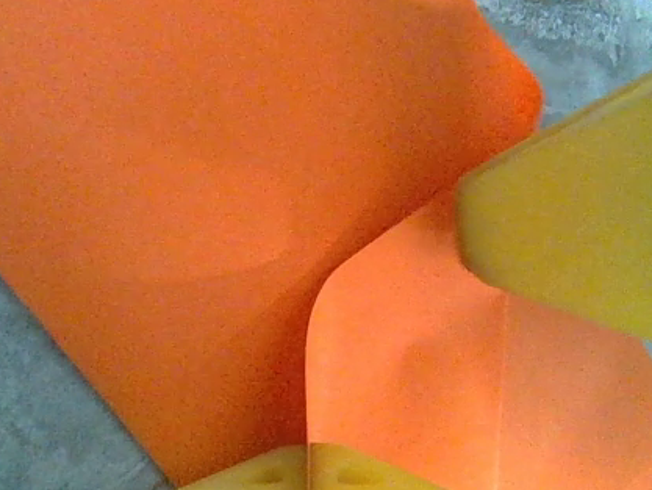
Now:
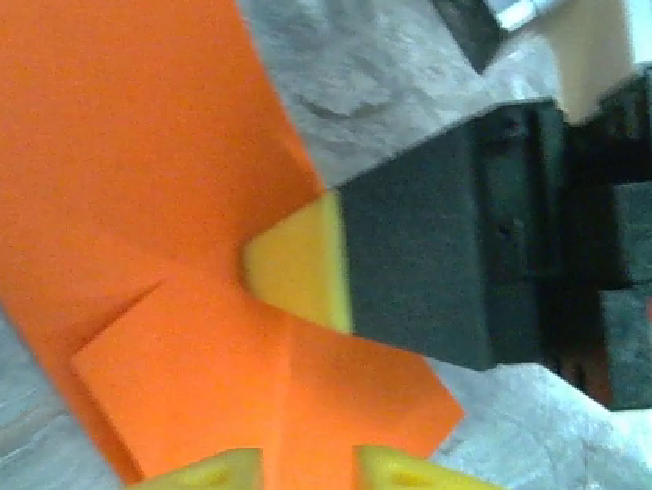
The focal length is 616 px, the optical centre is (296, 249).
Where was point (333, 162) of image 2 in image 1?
[549, 68]
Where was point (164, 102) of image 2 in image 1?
out of view
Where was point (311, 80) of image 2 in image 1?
out of view
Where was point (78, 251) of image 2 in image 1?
[200, 221]
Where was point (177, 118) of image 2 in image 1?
out of view
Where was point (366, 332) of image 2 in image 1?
moved
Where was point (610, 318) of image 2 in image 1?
out of view
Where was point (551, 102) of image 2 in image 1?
out of view
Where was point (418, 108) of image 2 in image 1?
out of view
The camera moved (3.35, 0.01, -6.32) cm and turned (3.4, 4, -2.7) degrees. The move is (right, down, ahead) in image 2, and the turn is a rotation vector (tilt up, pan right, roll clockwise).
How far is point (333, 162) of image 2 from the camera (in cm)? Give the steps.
In image 1: (549, 68)
Lens distortion: small
Without the rotation = (549, 68) rotated by (-3.4, -4, 2.7) degrees = (504, 122)
Parallax in x = 504 - 333 = 171 px
Pixels from centre = 504 - 296 = 208 px
Depth = (focal length · move right - pixels from centre · move ahead) / parallax = (616 · 3.35 - 208 · (-6.32)) / 171 = (2063.6 - (-1314.56)) / 171 = 3378.16 / 171 = 19.8 cm
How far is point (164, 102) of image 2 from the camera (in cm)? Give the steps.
In image 1: out of view, so can't triangulate
Depth by eye ≈ 16.5 cm
